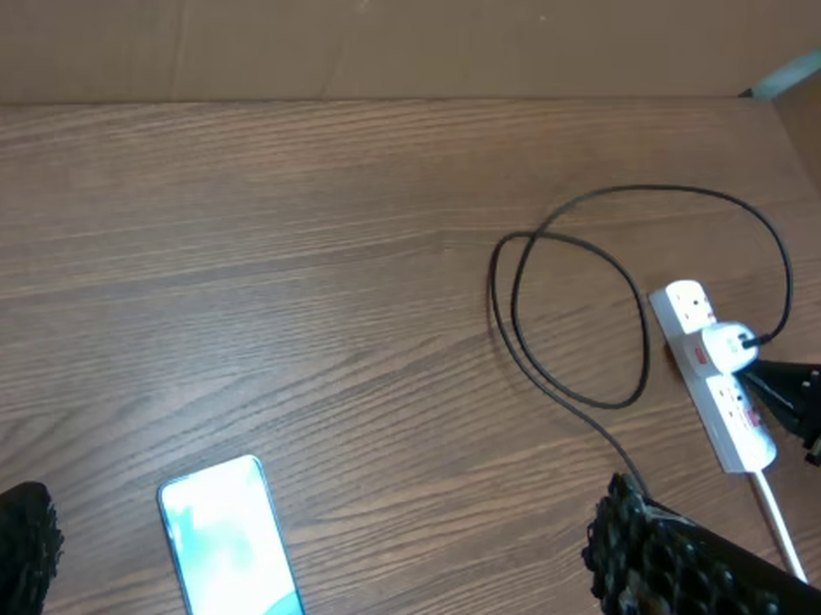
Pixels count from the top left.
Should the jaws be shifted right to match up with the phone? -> no
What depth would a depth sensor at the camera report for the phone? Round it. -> roughly 41 cm
